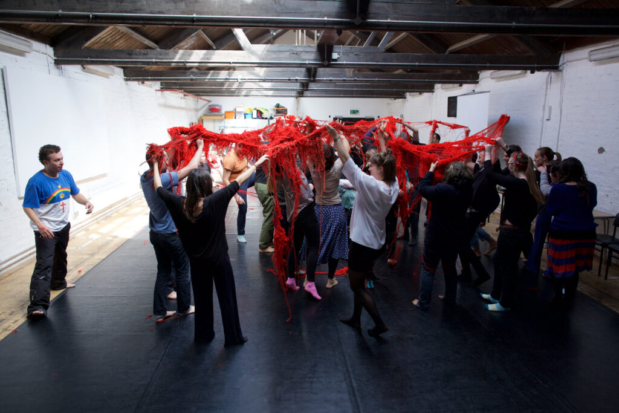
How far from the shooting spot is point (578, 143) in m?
5.54

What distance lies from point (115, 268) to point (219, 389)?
2687 mm

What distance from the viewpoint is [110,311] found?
3.34 meters

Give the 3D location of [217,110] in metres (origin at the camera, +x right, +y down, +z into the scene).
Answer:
(-4.03, -4.23, 16.22)

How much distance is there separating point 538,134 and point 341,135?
17.8ft

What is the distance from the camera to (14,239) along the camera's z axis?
4.38 m

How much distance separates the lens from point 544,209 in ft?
13.3

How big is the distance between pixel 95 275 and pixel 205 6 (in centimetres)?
309

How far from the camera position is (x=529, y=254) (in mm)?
4230

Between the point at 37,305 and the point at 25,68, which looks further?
the point at 25,68

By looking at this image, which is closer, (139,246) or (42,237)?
(42,237)

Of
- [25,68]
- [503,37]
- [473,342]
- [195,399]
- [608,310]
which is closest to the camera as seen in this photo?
[195,399]

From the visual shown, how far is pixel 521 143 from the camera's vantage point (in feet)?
23.1

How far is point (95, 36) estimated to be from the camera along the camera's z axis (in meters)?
5.34

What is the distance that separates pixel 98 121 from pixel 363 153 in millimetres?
5040

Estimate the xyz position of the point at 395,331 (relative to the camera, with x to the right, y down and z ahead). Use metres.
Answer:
(0.70, 1.02, 3.02)

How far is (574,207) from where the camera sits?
3.21m

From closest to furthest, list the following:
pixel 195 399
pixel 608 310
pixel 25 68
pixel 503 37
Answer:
pixel 195 399 < pixel 608 310 < pixel 25 68 < pixel 503 37

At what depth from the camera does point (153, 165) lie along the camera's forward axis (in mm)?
2668

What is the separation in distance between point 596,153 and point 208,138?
5329 mm

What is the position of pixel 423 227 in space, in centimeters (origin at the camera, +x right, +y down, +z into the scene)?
(191, 34, 619)

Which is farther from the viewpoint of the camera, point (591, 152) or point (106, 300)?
point (591, 152)

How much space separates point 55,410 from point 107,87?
21.8 ft
